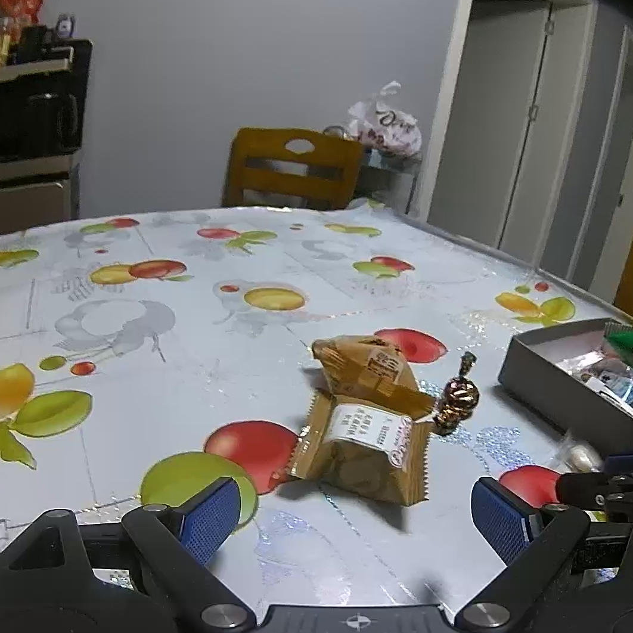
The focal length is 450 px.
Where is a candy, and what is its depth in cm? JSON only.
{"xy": [459, 402], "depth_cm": 27.4}
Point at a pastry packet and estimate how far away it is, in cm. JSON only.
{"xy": [366, 446], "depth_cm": 19.7}
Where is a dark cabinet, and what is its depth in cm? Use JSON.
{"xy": [21, 118], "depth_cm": 78.4}
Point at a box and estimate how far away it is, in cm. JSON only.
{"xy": [539, 369], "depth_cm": 28.4}
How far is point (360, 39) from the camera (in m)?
1.260
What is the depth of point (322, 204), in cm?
136.7
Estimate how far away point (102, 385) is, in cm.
24.0
